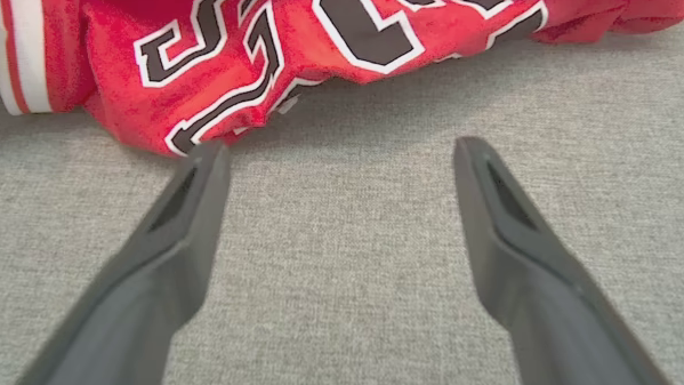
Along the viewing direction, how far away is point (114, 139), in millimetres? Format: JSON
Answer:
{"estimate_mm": 225}
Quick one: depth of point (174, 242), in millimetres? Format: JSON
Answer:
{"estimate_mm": 83}
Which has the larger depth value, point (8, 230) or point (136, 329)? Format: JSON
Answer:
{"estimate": "point (8, 230)"}
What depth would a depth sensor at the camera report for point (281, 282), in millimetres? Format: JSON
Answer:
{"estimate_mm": 190}
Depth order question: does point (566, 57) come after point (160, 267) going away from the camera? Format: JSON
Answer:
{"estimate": true}
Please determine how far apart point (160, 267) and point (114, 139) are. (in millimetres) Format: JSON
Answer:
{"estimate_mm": 163}
